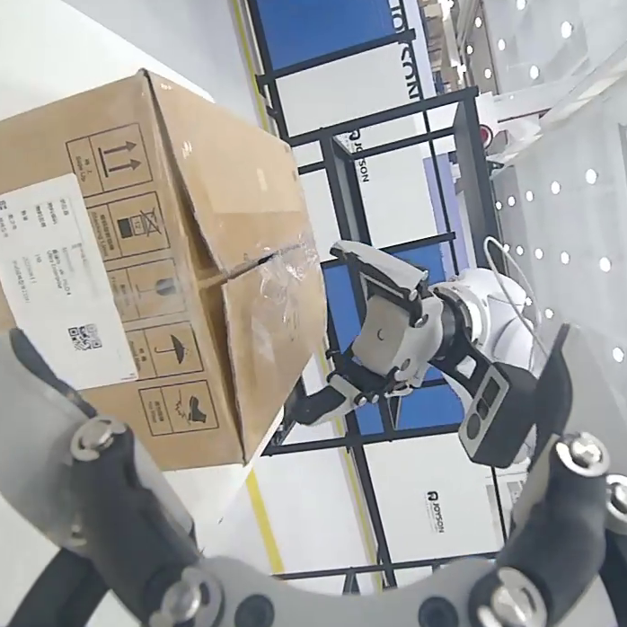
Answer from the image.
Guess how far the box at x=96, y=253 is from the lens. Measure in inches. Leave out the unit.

9.7

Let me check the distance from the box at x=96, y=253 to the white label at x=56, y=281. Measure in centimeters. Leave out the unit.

3.4

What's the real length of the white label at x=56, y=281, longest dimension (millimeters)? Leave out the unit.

124

